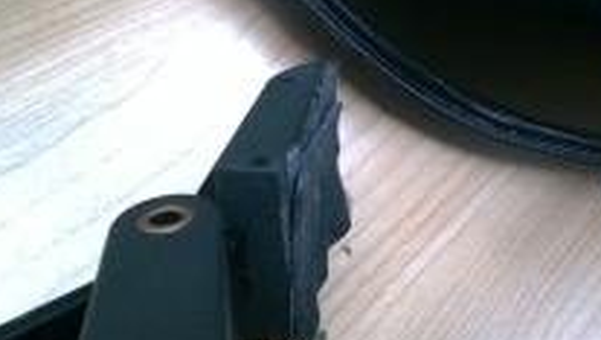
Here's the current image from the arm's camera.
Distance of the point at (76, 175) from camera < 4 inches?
no
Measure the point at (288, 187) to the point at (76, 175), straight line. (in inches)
Estimated: 3.2 inches.
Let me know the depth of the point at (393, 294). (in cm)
It's 15.2 centimeters away.
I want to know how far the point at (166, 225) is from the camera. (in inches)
3.1 inches from the camera.
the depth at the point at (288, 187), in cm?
Maybe 7.8 centimeters.
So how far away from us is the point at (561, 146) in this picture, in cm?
15.7 centimeters, roughly.
